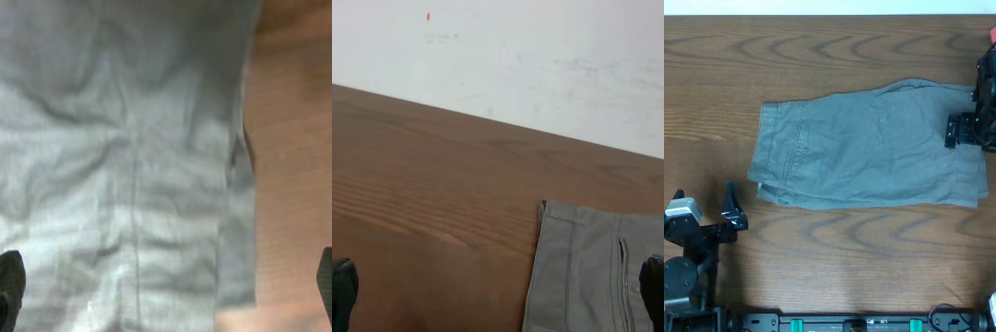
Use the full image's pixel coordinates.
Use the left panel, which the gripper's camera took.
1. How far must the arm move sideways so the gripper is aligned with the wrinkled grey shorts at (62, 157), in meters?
0.054 m left.
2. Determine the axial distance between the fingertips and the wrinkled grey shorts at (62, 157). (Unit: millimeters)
~67 mm.
